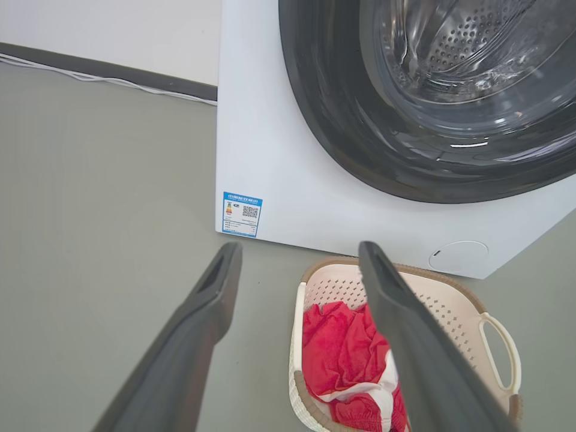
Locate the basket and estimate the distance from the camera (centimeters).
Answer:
(450,305), 44.3 centimeters

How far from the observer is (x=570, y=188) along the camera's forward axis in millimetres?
420

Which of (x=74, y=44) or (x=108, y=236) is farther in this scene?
(x=74, y=44)

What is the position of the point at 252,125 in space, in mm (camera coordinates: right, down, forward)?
(-47, -122, 393)

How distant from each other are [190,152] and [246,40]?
19.55 inches

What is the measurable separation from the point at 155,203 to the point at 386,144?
0.490 meters

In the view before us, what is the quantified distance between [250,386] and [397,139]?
414mm

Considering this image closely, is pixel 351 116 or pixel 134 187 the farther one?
pixel 134 187

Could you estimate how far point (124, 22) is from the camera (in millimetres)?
844

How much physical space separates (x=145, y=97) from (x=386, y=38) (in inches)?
32.12

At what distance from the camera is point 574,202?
44.2cm

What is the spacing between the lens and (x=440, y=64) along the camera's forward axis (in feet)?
1.137

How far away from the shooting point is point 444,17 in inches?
12.30

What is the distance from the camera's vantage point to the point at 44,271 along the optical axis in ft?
1.646

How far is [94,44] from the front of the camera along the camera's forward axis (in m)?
0.902

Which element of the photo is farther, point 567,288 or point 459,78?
point 567,288

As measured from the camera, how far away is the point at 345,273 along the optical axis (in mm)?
444

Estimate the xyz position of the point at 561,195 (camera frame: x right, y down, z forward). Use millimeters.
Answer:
(440, -33, 432)
